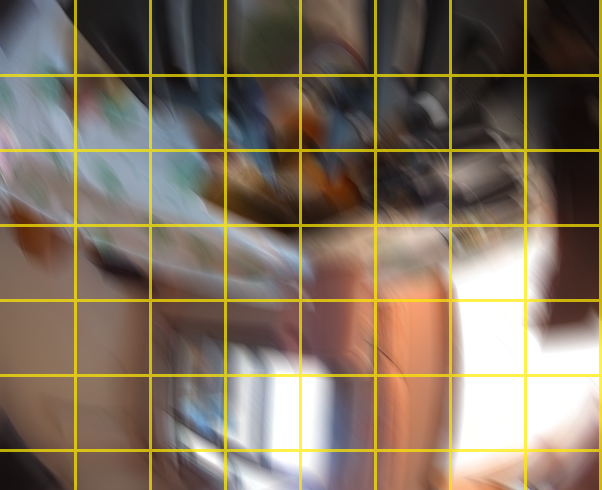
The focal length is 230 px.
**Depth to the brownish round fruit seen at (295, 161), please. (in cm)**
10.4 cm

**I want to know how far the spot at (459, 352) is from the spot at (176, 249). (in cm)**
114.0 cm

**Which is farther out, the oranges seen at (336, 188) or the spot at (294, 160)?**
The oranges seen at (336, 188)

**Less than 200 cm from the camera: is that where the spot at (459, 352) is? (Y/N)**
Y

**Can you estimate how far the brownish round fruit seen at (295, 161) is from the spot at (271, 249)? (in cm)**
31.8 cm

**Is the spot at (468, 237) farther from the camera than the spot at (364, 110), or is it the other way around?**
The spot at (468, 237)

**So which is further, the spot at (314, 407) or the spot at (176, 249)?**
The spot at (314, 407)

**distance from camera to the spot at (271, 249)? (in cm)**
41.1 cm

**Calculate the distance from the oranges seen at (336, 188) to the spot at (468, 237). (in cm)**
29.4 cm

